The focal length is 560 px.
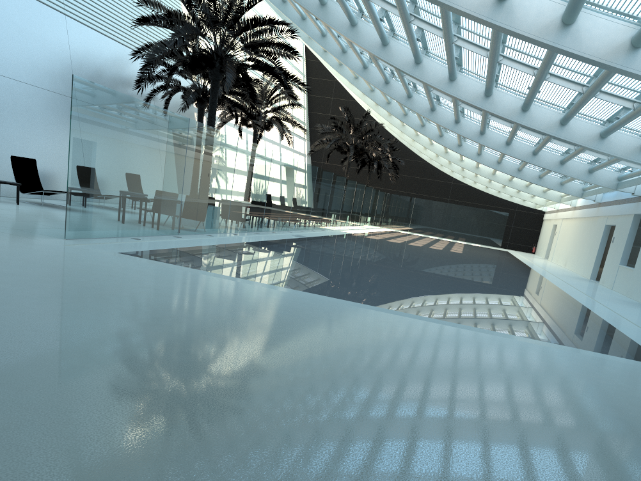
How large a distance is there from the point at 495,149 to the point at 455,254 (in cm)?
653

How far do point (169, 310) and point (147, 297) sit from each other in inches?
22.8

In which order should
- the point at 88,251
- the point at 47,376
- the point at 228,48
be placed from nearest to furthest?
the point at 47,376 → the point at 88,251 → the point at 228,48

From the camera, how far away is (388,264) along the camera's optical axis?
1560 cm

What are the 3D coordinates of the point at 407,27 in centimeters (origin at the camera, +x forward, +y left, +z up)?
(1227, -177, 422)

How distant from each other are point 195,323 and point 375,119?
41.8m

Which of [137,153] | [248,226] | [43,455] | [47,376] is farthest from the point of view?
[248,226]

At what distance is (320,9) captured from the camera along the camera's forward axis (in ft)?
50.7

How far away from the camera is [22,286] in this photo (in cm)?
585

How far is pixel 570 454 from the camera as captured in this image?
3.60 meters

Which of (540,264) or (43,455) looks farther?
(540,264)

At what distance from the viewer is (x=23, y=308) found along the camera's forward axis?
503 cm

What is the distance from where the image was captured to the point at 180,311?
5.88 m

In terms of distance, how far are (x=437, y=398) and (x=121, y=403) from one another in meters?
2.43

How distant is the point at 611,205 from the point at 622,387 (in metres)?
19.4

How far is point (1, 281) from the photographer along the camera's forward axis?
19.6 ft

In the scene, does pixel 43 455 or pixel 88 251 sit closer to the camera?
pixel 43 455

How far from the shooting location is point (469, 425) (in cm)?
385

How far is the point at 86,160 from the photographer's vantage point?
1009 centimetres

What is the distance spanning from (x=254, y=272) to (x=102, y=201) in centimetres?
321

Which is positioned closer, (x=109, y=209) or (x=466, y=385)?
(x=466, y=385)

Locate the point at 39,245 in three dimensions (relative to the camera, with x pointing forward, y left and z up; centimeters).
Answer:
(867, 430, -9)

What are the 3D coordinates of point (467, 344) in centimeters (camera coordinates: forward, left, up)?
(660, -177, -124)
